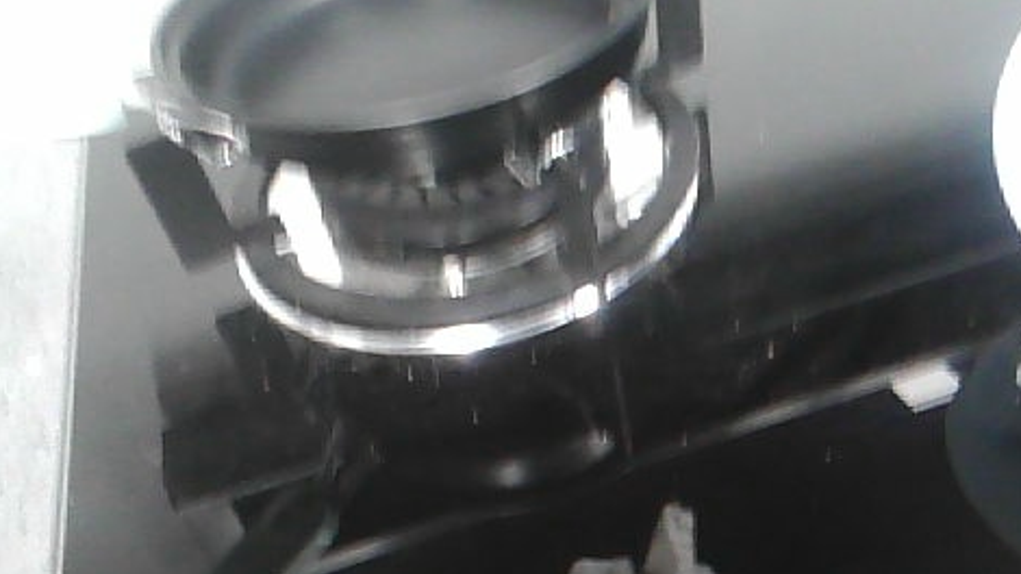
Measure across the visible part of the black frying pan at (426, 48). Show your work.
Physical size: about 15.1 cm
Opposite edges: (153, 51), (637, 51)
Size in pixels = 637 - 153 = 484 px
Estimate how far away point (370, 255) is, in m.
0.37
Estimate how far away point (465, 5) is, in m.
0.40
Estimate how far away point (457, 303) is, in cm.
35.1
